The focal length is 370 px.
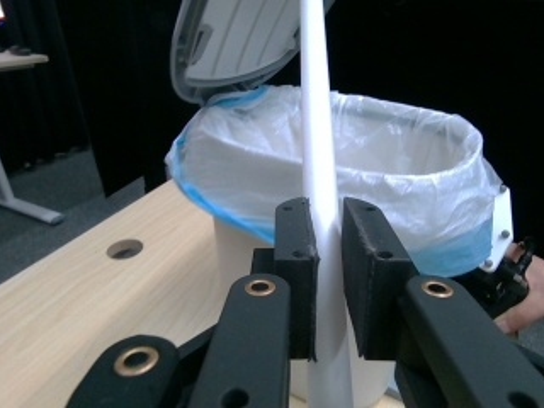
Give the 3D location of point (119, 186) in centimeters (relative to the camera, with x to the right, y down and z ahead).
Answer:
(-67.9, -8.0, 169.2)

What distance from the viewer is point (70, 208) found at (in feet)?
6.19

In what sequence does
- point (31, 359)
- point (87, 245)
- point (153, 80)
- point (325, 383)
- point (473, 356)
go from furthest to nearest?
point (153, 80)
point (87, 245)
point (31, 359)
point (325, 383)
point (473, 356)

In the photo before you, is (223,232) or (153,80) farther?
(153,80)

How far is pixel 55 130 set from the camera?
233.0 cm

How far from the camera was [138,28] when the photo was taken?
1509 mm

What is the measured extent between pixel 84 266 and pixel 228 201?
1.141 ft

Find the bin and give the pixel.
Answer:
[340,160]

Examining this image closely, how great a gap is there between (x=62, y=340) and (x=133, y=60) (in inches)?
55.45

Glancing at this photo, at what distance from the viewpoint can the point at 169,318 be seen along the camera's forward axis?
428 mm

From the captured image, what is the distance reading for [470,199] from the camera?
0.694ft

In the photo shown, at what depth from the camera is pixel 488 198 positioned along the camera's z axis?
8.75 inches

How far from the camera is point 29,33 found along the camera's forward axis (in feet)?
6.83

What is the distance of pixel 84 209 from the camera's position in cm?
187.7

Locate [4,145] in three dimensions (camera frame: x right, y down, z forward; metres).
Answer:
(-1.477, -0.325, 2.112)

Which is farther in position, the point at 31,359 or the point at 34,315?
the point at 34,315

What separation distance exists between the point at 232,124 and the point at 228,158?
7.3 centimetres

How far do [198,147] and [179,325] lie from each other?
0.781 ft
